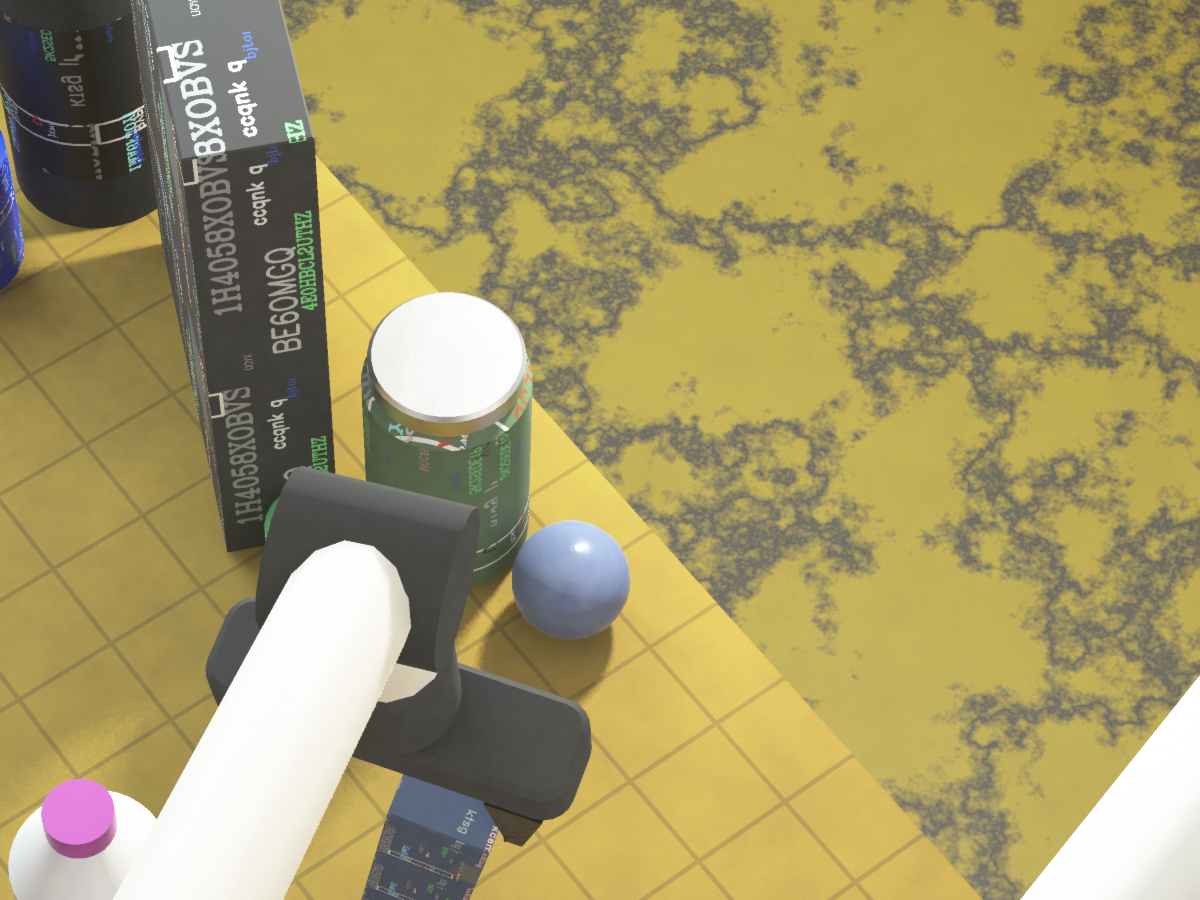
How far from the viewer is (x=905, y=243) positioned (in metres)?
2.599

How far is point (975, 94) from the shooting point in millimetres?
2684

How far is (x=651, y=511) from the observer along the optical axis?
96.66 inches

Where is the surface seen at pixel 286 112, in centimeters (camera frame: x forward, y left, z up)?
(135.5, 12.9, 13.8)

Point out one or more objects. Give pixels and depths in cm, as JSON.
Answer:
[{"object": "box", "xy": [430, 845], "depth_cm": 128.4}, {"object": "ball", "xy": [570, 580], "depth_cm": 153.4}]

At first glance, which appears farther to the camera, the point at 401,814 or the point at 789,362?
the point at 789,362

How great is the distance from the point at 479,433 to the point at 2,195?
0.989 feet

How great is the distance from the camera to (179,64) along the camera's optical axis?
136.7cm

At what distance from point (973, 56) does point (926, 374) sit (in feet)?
1.056

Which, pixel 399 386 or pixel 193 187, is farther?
pixel 399 386

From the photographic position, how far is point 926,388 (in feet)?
8.281

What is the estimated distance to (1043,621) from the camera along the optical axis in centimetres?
241.4

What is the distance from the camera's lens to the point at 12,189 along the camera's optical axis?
1.640 meters

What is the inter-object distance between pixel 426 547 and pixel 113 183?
0.672 metres

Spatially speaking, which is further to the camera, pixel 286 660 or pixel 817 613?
pixel 817 613

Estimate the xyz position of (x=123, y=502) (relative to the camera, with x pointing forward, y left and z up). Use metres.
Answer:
(1.611, 0.232, -0.026)

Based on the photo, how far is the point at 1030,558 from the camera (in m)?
2.444

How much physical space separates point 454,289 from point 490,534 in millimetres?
1023
